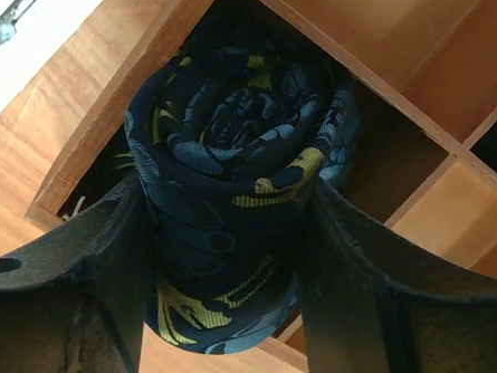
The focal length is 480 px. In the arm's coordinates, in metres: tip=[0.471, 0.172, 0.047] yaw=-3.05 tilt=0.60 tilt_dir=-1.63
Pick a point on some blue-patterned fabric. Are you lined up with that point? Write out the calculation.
Blue-patterned fabric: pixel (242, 116)
Spot straight below the gripper: (225, 174)
Error right in the picture ≈ 0.001 m
Error up in the picture ≈ 0.026 m
Picture right, in the arm's axes = (cos(yaw), sin(yaw)) = (cos(-3.05), sin(-3.05)) = (-0.996, -0.091)
Picture up, in the arm's axes = (-sin(yaw), cos(yaw)) = (0.091, -0.996)
Move = error right × picture right + error up × picture up = 0.001 × (-0.996, -0.091) + 0.026 × (0.091, -0.996) = (0.001, -0.026) m
New position = tip + move = (0.471, 0.172) + (0.001, -0.026) = (0.472, 0.146) m
Length of the move = √(0.001² + (-0.026)²) = 0.026 m
Lined up (within 0.02 m)? 0.026 ≥ 0.02, so no
